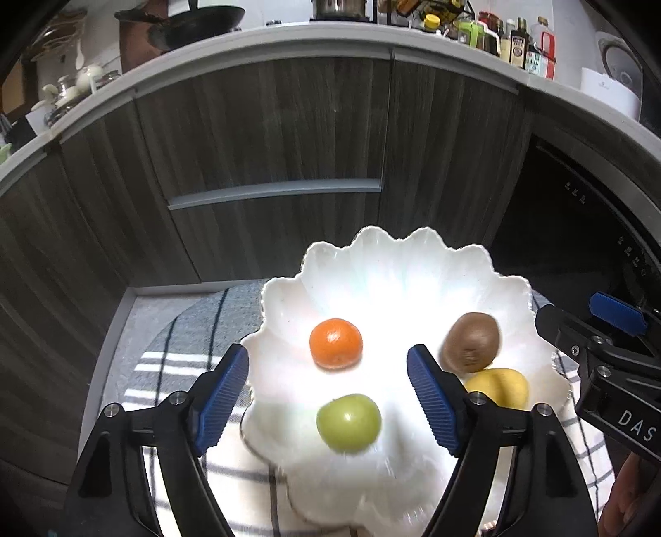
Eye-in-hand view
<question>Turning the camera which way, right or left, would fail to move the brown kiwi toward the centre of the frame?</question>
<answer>left</answer>
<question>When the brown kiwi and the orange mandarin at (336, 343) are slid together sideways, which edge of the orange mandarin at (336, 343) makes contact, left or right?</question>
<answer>right</answer>
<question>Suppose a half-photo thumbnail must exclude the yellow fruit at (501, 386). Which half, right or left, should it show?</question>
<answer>left</answer>
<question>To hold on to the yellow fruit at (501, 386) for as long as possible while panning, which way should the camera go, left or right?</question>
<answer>right</answer>
